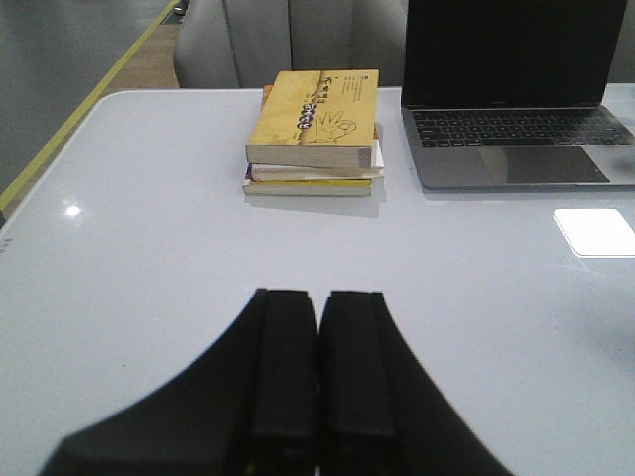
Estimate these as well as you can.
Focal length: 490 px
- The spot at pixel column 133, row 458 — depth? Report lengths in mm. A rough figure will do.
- I'd say 58 mm.
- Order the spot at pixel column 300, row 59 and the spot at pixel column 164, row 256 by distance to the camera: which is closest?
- The spot at pixel column 164, row 256.
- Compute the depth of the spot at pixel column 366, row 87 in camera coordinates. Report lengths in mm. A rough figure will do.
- Roughly 656 mm from the viewpoint.
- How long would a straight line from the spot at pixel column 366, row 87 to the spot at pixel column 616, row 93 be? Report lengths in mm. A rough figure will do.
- Roughly 437 mm in a straight line.
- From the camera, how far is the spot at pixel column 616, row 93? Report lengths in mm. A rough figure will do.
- Close to 790 mm.
